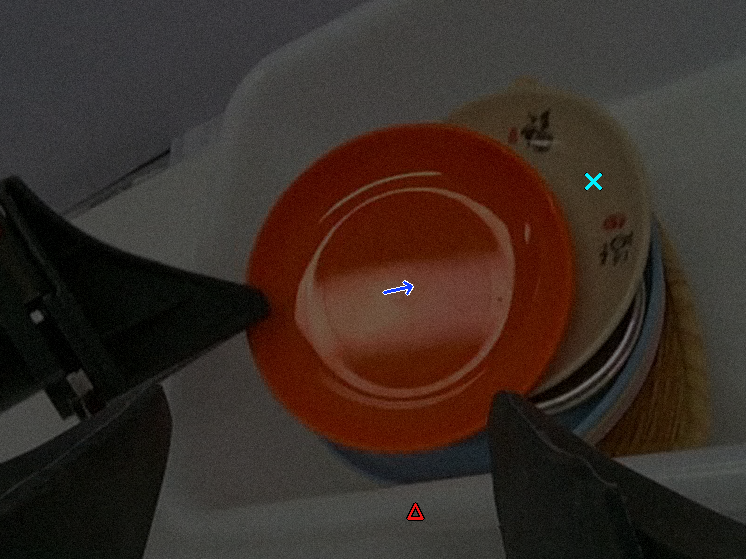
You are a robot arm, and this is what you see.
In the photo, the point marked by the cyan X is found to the right of the gripper.
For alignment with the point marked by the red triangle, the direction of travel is right.
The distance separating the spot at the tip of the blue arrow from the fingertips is 18.8 cm.
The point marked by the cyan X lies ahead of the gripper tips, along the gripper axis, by 16.3 cm.
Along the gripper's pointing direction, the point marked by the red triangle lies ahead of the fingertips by 3.8 cm.
